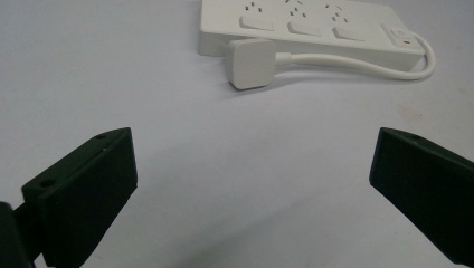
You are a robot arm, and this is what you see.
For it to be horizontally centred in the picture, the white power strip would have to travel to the left.
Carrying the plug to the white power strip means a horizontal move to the right in the frame.
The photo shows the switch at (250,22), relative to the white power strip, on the left.
